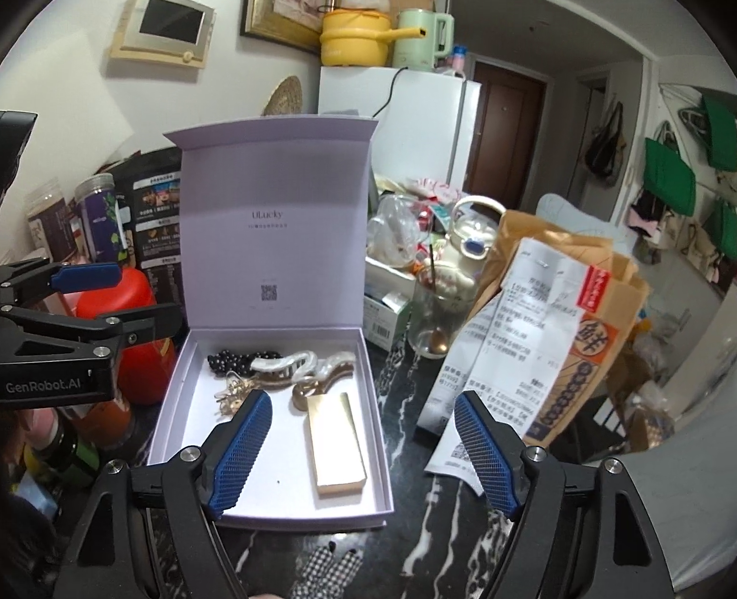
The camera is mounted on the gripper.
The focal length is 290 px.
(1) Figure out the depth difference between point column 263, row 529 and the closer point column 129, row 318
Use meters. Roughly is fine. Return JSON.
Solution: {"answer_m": 0.09}
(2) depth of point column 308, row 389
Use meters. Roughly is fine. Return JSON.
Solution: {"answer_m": 0.31}
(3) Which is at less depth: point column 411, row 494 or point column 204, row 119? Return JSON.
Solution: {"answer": "point column 411, row 494"}
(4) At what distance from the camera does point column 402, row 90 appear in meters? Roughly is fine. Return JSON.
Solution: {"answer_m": 0.73}
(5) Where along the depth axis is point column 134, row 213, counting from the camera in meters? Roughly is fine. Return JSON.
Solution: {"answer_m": 0.27}
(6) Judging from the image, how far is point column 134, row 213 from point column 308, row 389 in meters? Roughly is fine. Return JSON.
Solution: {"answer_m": 0.31}
